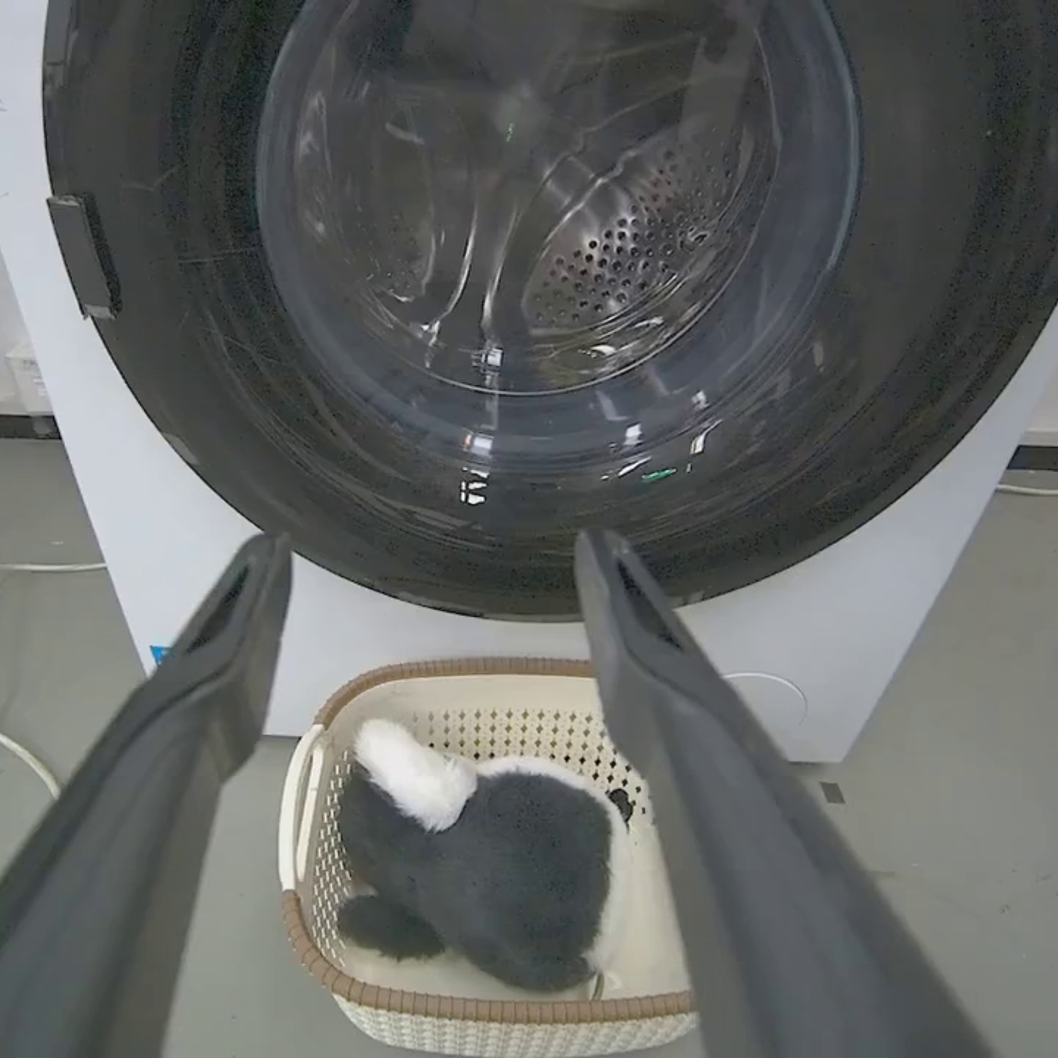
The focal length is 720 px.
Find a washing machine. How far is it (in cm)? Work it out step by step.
Position in the image: (500, 274)
Opposite edges: (44, 380), (1045, 380)
Apparent size = 1045 − 44 = 1001 px
Actual size ≈ 59.4 cm
Depth = focal length × actual size ÷ apparent size = 720 × 59.4 ÷ 1001 = 42.7 cm
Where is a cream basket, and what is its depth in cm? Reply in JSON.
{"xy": [488, 707], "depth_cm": 56.8}
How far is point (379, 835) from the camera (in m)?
0.510
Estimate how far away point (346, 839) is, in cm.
53.2
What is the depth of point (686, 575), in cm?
43.8
